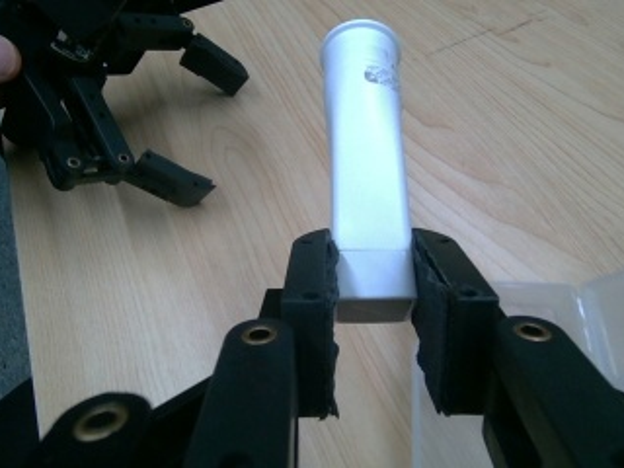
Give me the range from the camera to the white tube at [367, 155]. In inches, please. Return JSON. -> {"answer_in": 4.4}
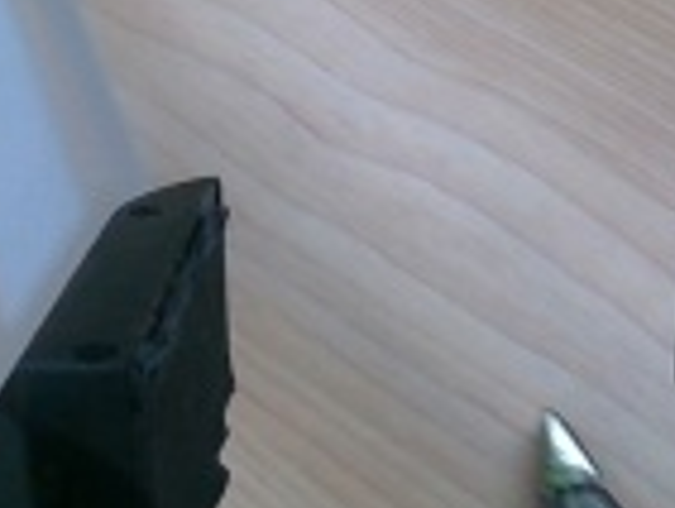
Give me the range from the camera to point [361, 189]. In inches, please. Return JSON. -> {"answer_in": 8.3}
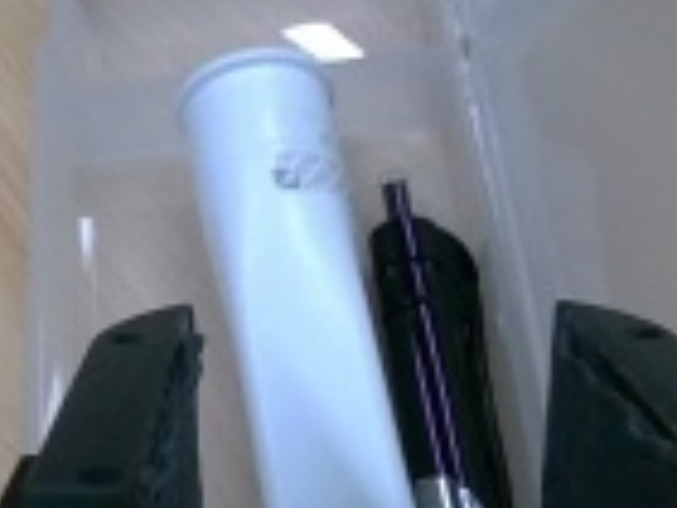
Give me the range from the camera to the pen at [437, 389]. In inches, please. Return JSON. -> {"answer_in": 6.1}
